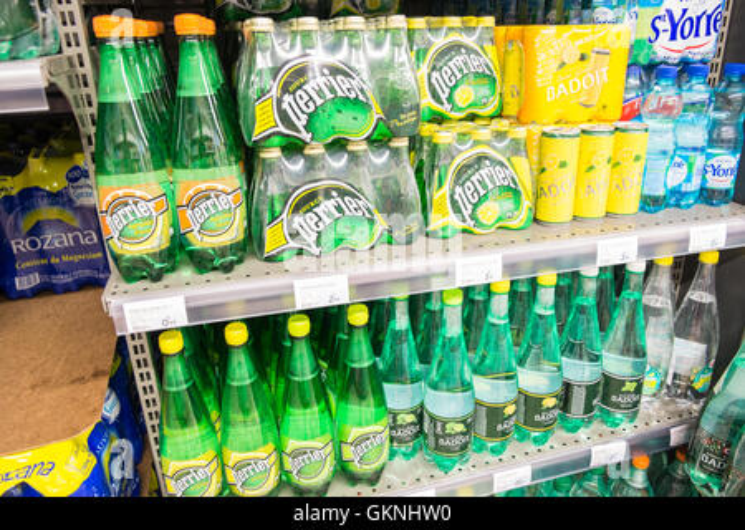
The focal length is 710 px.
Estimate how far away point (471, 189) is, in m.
1.02
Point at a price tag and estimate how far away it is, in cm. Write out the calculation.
Position in the image: (154, 313)
Edges: (124, 317), (184, 312)
Apparent size = √((184 - 124)² + (317 - 312)²) = 60 px
True size ≈ 7.4 cm
Distance from the camera = focal length × true size / apparent size = 710 × 7.4 / 60 = 87.6 cm
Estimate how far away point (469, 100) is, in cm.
106.8
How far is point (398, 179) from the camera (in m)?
1.00
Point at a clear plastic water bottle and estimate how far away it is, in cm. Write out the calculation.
Position in the image: (696, 335)
Edges: (686, 398), (709, 252)
Apparent size = √((709 - 686)² + (398 - 252)²) = 148 px
True size ≈ 27.0 cm
Distance from the camera = focal length × true size / apparent size = 710 × 27.0 / 148 = 129.5 cm
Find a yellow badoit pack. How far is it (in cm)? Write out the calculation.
Position in the image: (563, 72)
Edges: (502, 73), (624, 70)
Apparent size = √((624 - 502)² + (73 - 70)²) = 122 px
True size ≈ 18.8 cm
Distance from the camera = focal length × true size / apparent size = 710 × 18.8 / 122 = 109.4 cm
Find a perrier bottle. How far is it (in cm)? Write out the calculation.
Position in the image: (129, 168)
Edges: (106, 15), (153, 280)
Apparent size = √((153 - 106)² + (280 - 15)²) = 269 px
True size ≈ 33.9 cm
Distance from the camera = focal length × true size / apparent size = 710 × 33.9 / 269 = 89.5 cm
